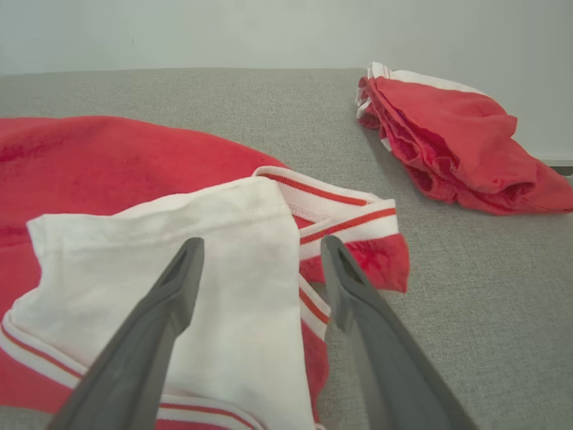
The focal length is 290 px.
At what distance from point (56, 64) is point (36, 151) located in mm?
498

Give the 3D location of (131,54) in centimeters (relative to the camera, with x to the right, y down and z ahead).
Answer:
(-28.4, -29.4, 53.7)

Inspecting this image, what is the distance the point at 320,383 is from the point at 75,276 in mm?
124

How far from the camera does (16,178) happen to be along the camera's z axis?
0.176 meters

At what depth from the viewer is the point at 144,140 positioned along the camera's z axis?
0.588ft

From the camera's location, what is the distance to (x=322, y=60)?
23.12 inches

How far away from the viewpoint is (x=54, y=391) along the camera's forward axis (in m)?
0.120

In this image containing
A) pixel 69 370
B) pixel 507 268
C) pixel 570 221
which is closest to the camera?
pixel 69 370

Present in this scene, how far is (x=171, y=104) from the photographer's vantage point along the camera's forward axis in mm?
308

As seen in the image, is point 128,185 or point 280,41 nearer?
point 128,185

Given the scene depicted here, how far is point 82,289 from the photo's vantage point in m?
0.119

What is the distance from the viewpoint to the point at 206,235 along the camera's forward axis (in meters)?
0.136

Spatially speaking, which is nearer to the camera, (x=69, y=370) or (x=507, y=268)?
(x=69, y=370)

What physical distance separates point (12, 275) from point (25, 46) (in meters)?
0.580

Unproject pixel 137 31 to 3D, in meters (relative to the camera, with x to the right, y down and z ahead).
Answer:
(-0.261, -0.322, 0.515)

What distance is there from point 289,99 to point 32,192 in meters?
0.259

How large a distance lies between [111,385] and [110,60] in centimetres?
64.7

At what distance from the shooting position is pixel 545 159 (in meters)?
0.814

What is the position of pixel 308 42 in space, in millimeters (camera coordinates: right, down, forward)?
(40, -319, 566)

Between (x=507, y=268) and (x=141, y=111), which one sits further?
(x=141, y=111)

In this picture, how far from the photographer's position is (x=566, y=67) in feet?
2.128

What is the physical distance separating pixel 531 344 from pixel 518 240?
8.3cm

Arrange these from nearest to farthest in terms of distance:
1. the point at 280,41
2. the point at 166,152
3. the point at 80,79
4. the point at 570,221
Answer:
the point at 166,152, the point at 570,221, the point at 80,79, the point at 280,41
